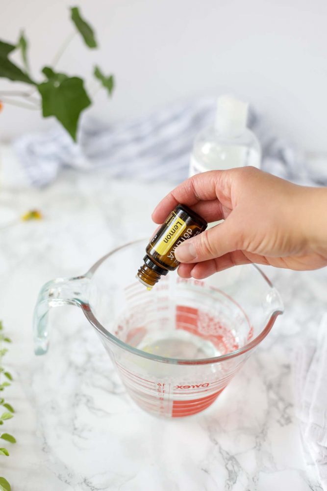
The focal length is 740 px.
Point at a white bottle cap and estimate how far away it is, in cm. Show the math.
Position in the image: (231, 116)
Opposite edges: (229, 95), (232, 136)
Size in the image = sqrt((232 - 229)^2 + (136 - 95)^2) = 41 px
Actual size ≈ 3.6 cm
Depth = focal length * actual size / size in the image = 740 * 3.6 / 41 = 65.0 cm
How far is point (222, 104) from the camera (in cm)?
65.1
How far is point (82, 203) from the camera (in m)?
0.822
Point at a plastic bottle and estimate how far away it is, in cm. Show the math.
Position in the image: (226, 140)
Opposite edges: (190, 176), (246, 104)
Size in the image = sqrt((246 - 190)^2 + (176 - 104)^2) = 91 px
Actual size ≈ 8.3 cm
Depth = focal length * actual size / size in the image = 740 * 8.3 / 91 = 67.5 cm
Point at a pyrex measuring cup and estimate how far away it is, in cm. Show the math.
Position in the image: (167, 326)
Opposite edges: (36, 305), (260, 340)
Size in the image = sqrt((260 - 36)^2 + (340 - 305)^2) = 227 px
Actual size ≈ 19.1 cm
Depth = focal length * actual size / size in the image = 740 * 19.1 / 227 = 62.3 cm
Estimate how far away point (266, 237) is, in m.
0.521
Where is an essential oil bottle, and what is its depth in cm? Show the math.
Position in the image: (168, 244)
Opposite edges: (142, 283), (192, 210)
Size in the image = sqrt((192 - 142)^2 + (283 - 210)^2) = 88 px
Actual size ≈ 6.6 cm
Depth = focal length * actual size / size in the image = 740 * 6.6 / 88 = 55.5 cm
